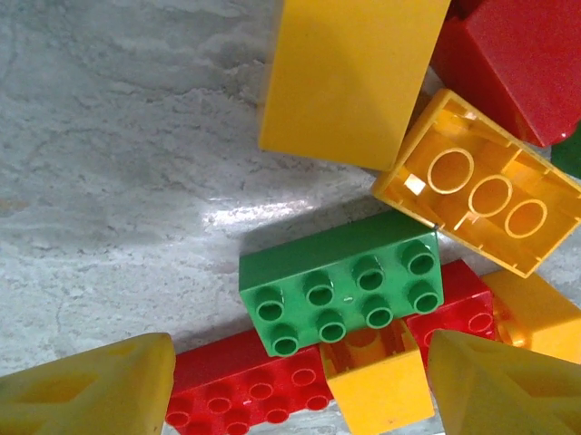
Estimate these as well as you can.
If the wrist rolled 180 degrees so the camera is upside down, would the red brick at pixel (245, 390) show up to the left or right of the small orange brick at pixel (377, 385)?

Right

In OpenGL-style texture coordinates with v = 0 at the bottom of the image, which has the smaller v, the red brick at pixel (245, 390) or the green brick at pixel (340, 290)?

The red brick

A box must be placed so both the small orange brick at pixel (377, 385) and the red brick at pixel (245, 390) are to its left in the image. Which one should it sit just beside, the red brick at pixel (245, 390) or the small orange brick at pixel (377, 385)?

The small orange brick

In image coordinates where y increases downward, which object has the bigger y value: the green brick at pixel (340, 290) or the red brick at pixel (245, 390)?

The red brick

